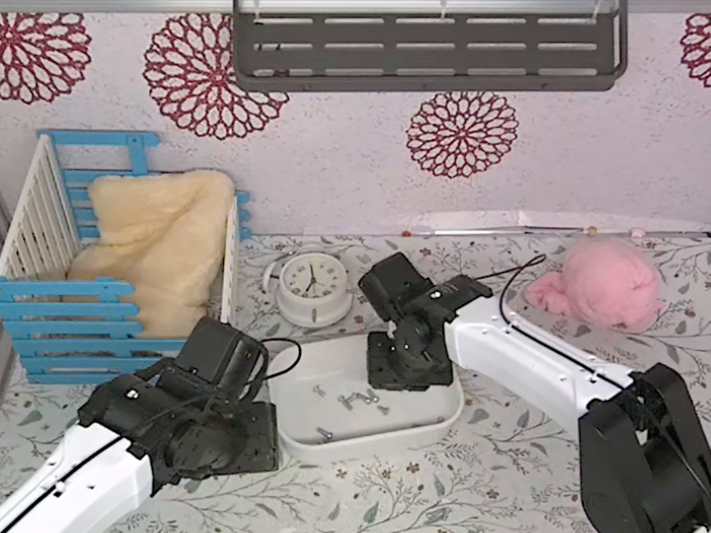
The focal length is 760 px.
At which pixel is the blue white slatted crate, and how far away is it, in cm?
(68, 333), 112.2 cm
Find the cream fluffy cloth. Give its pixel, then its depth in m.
(165, 234), 1.111 m
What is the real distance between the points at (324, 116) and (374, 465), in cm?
51.3
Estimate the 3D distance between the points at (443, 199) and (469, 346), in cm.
59.3
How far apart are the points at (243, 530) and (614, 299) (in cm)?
59.8
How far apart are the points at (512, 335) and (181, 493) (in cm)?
49.8
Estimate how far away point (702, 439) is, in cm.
59.3
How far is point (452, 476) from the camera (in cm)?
97.0
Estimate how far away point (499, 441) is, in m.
1.002
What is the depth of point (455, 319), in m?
0.708
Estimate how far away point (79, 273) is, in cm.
114.9
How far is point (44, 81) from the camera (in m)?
1.058
